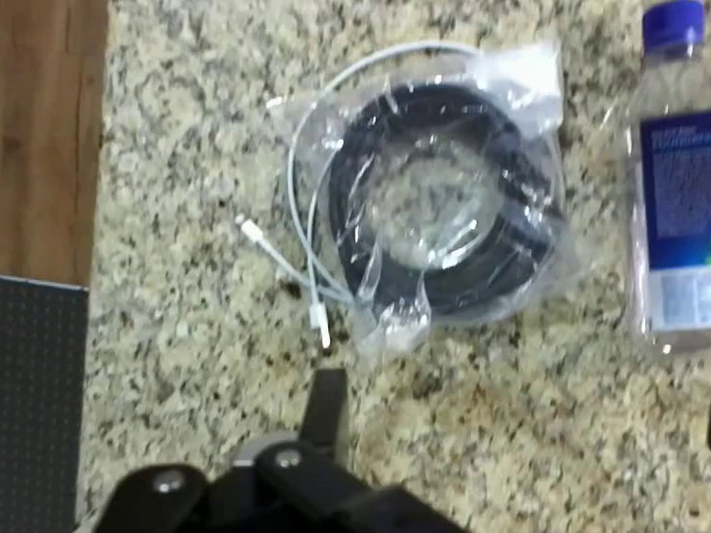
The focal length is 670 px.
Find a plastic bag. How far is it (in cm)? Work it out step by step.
Pixel: (427, 179)
Opposite edges: (297, 230), (562, 169)
Apparent size = √((562 − 297)² + (230 − 169)²) = 272 px
Real size ≈ 16.1 cm
Distance = focal length × real size / apparent size = 670 × 16.1 / 272 = 39.7 cm
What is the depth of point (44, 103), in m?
1.272
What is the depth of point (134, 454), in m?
0.439
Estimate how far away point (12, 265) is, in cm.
131.5
